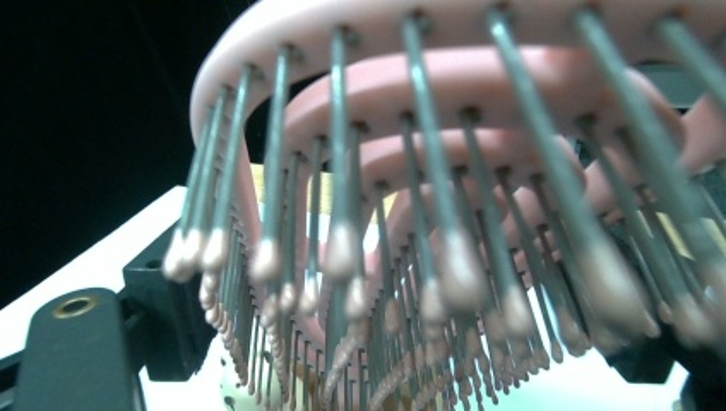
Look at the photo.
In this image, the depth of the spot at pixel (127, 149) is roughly 42.6 inches.
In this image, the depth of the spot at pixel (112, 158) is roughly 41.4 inches.
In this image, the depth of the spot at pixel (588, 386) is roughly 8.1 inches.
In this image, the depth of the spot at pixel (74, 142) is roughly 37.7 inches.
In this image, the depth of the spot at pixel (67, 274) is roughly 14.8 inches.
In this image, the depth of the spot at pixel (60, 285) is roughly 14.4 inches.
